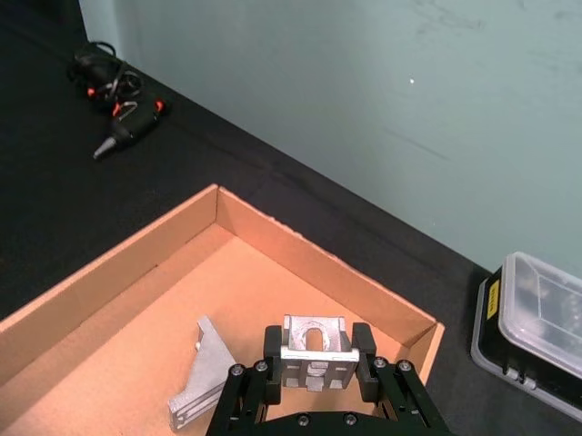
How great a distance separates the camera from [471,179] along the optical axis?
1.886 feet

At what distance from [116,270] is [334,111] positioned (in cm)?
52.1

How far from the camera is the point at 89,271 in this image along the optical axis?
21.2cm

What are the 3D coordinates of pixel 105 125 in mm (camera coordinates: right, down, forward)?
(-196, -99, 377)

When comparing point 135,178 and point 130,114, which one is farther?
point 130,114

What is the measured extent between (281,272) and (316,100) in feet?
1.522

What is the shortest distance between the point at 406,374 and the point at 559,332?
0.174 m

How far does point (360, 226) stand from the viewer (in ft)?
1.147

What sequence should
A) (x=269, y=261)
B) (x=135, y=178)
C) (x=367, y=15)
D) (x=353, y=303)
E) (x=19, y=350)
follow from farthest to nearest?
1. (x=367, y=15)
2. (x=135, y=178)
3. (x=269, y=261)
4. (x=353, y=303)
5. (x=19, y=350)

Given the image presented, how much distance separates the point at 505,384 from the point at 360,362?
18.5cm

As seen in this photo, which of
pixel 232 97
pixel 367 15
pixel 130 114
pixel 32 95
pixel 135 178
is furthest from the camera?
pixel 232 97

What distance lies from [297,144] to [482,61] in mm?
365

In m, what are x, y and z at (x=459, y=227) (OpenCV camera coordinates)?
(0.300, 0.015, 0.631)

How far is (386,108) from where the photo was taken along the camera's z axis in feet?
1.955

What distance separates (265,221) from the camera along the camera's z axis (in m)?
0.277

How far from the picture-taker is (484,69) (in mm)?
488

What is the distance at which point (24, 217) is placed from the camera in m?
0.275

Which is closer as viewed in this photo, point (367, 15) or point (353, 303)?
point (353, 303)

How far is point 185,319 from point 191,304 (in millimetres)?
12

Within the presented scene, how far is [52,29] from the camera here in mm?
505

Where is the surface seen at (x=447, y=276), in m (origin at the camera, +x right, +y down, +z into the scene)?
(0.144, 0.053, 0.327)

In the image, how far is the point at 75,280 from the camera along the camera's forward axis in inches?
8.09

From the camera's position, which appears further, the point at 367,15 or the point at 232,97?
the point at 232,97
